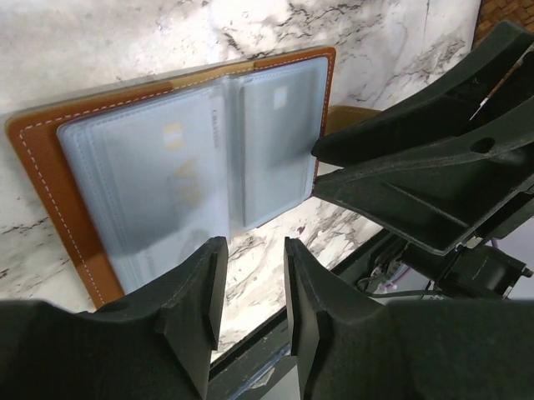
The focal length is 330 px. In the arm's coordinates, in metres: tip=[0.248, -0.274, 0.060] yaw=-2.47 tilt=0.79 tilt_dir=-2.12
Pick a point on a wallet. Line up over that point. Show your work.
Wallet: pixel (143, 171)
Going straight down, the gripper lands at: (210, 211)
Gap right in the image ≈ -0.029 m
Gap up in the image ≈ 0.036 m
Image right, in the arm's axes = (cos(yaw), sin(yaw)) = (cos(-2.47), sin(-2.47)) = (-0.783, -0.622)
Image up, in the arm's axes = (-sin(yaw), cos(yaw)) = (0.622, -0.783)
Move = gap right × image right + gap up × image up = -0.029 × (-0.783, -0.622) + 0.036 × (0.622, -0.783) = (0.045, -0.010) m
New position = tip + move = (0.248, -0.274) + (0.045, -0.010) = (0.293, -0.284) m
Distance to move = √(0.045² + (-0.010)²) = 0.046 m
Already lined up (within 0.02 m)? 0.046 ≥ 0.02, so no
